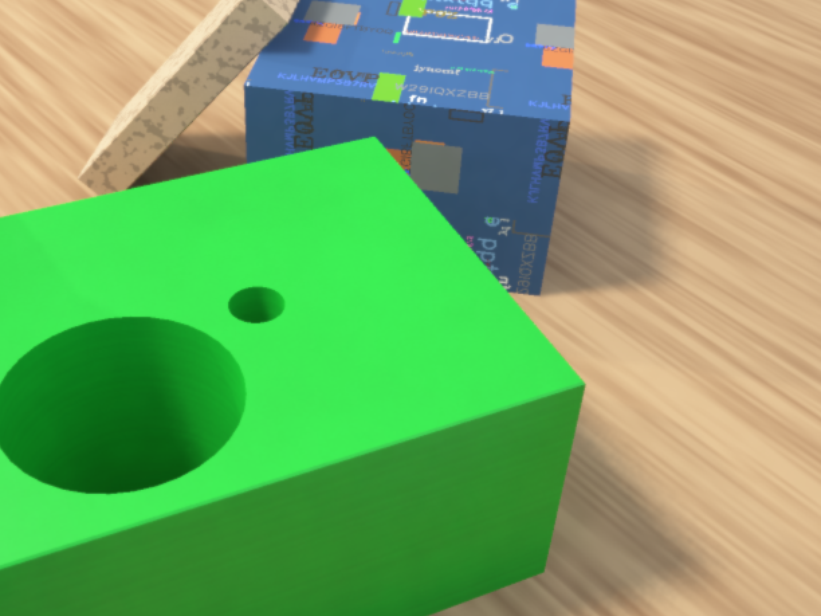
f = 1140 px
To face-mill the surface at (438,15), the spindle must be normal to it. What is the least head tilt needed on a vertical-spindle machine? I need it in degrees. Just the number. 0
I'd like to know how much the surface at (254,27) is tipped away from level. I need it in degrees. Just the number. 90
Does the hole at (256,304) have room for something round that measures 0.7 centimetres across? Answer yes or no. yes
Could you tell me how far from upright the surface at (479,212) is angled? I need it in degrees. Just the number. 0
